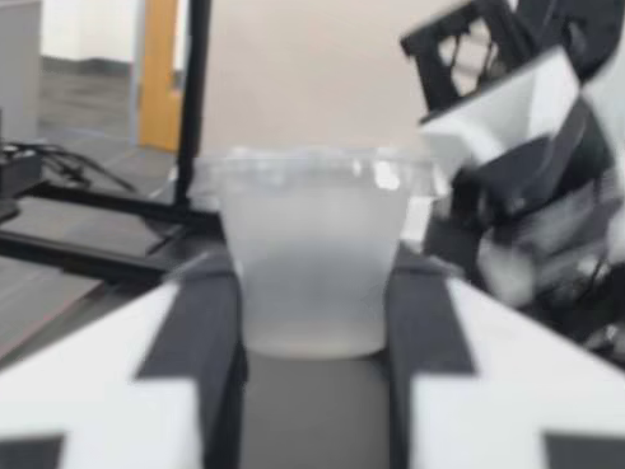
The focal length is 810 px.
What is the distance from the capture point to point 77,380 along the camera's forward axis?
0.242 ft

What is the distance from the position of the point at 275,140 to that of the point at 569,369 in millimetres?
876

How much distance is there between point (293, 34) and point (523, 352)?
0.855 m

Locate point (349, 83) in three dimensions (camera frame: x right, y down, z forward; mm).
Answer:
(41, -168, 907)

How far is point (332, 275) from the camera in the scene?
0.104 metres

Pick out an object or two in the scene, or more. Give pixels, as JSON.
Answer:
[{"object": "cup", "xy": [308, 247]}]

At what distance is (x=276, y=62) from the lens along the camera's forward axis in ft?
2.990

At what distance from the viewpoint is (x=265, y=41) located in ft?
2.973

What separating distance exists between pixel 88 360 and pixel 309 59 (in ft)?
2.799

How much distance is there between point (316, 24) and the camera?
0.893m

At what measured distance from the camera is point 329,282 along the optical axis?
0.104 m

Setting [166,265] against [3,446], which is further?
[166,265]

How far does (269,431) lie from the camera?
0.491m

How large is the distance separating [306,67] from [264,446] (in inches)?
21.05

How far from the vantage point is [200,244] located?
793mm

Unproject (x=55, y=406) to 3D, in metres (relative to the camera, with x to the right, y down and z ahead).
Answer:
(-0.022, 0.015, 0.069)

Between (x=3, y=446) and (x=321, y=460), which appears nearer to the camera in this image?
(x=3, y=446)

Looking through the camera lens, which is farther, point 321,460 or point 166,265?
point 166,265
